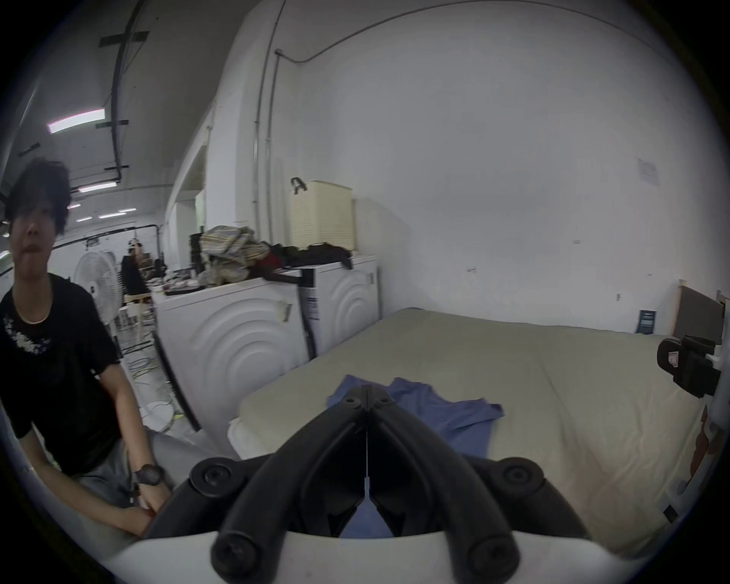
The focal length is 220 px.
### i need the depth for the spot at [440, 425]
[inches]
17.0 in

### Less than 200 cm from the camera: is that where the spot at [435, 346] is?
yes

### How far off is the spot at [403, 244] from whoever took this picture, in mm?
1387 mm

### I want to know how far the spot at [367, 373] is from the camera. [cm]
69.4 cm

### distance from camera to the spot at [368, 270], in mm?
1315 mm

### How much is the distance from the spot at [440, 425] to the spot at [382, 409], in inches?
18.5 in

